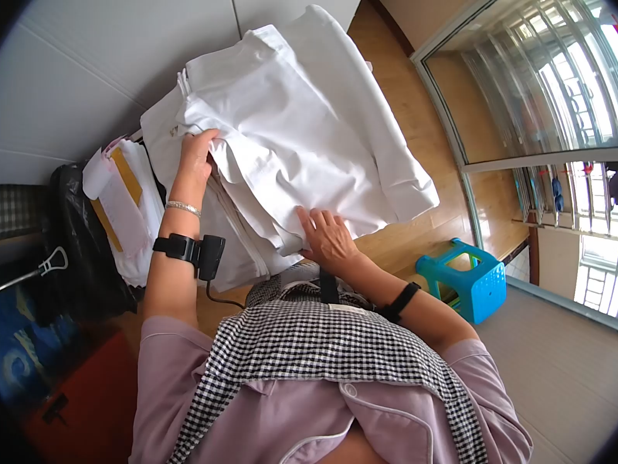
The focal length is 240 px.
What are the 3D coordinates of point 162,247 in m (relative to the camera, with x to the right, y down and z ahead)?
(-0.219, 0.025, 0.303)

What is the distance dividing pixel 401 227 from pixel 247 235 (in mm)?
1114

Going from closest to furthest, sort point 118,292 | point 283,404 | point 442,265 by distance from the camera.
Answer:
point 283,404 < point 118,292 < point 442,265

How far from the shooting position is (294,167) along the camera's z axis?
0.442 metres

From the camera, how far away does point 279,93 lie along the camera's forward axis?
41.4 cm

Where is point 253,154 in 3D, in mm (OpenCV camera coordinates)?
(-105, -146, 423)

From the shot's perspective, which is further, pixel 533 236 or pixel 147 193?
pixel 533 236

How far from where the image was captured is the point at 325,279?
473mm

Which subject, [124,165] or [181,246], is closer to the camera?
[181,246]

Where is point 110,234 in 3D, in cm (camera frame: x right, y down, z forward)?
(-51.9, 1.3, 45.6)

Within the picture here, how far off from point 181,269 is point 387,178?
16.98 inches

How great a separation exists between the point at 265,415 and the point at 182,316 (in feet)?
0.684

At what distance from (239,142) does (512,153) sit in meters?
2.009

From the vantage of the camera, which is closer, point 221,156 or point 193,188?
point 193,188

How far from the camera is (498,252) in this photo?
1.626 meters

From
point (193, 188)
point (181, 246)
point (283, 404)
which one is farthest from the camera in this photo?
point (193, 188)

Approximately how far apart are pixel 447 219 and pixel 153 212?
163.2 cm

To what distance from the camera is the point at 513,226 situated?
1485mm

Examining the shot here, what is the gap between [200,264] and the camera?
33.2cm

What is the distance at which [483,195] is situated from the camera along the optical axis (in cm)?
149.8

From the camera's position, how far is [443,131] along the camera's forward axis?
133.1 cm

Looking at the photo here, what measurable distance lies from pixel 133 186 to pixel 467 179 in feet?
5.935

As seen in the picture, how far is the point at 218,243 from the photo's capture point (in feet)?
1.104
